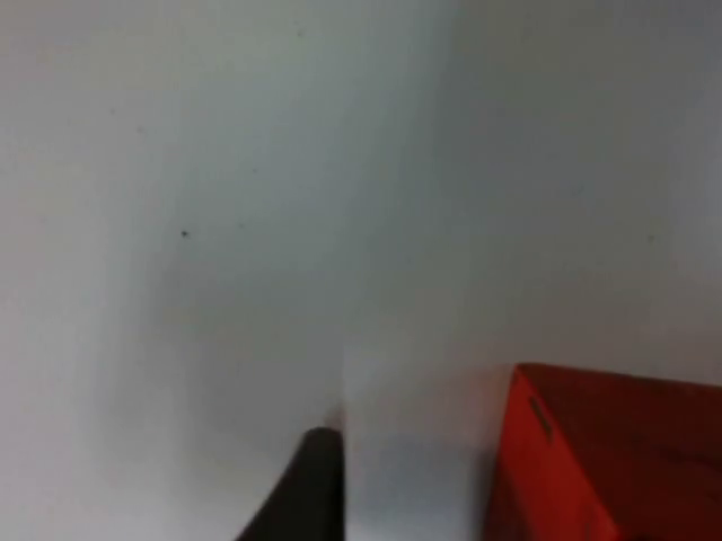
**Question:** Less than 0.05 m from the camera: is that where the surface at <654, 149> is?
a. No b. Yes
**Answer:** a.

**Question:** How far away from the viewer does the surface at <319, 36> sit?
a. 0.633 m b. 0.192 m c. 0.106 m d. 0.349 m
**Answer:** c.

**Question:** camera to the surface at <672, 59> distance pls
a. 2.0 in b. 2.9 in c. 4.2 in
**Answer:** c.

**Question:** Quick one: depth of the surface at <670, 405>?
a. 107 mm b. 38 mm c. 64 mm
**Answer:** a.

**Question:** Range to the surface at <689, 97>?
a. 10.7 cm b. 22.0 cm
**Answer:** a.

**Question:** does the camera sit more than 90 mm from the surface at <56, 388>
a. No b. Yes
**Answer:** b.

